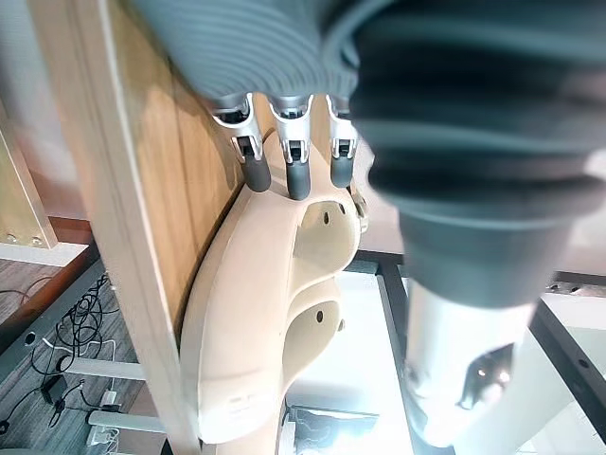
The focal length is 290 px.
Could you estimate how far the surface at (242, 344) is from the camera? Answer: 3.3 in.
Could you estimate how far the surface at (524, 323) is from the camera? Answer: 2.6 in.
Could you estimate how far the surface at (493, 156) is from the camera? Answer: 1.7 in.
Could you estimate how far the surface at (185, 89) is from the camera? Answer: 2.6 in.
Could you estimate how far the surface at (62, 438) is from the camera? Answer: 42.8 in.
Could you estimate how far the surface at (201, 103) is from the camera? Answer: 2.9 in.
